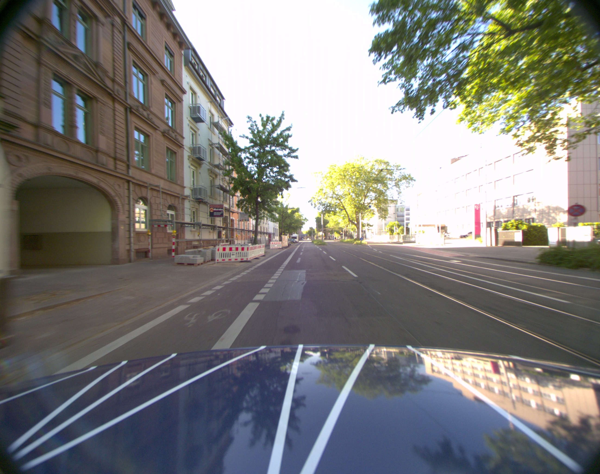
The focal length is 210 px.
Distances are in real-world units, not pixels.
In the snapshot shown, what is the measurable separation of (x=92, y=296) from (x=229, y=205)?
2009 centimetres

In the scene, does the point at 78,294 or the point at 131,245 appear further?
the point at 131,245

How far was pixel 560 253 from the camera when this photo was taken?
10081mm

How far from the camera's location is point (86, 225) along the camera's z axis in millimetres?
10648

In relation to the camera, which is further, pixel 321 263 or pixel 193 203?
pixel 193 203

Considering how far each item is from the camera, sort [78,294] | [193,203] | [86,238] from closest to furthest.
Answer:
1. [78,294]
2. [86,238]
3. [193,203]

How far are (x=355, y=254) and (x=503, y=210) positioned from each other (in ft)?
180

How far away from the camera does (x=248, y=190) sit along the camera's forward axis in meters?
19.4

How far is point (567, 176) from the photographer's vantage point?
3708cm

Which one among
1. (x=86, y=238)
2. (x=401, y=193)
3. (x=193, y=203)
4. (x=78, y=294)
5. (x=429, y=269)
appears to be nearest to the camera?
(x=78, y=294)

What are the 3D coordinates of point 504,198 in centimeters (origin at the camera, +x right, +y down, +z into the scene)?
(4761, -963, 4944)

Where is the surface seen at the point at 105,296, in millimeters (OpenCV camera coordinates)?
(-5517, 1611, 5929)

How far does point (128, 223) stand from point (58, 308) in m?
7.71

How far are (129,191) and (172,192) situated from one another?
326 cm

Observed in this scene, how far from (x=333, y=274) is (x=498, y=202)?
64408 mm

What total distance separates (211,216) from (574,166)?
59.7 meters

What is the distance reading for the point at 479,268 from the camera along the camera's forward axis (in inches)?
367

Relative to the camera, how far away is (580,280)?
6.72 meters

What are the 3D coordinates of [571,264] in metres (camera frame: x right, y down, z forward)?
(12.15, 1.12, 9.46)

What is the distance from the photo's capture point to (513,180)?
46.8m

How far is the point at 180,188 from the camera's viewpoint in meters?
15.8

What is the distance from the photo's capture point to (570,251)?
9.91m
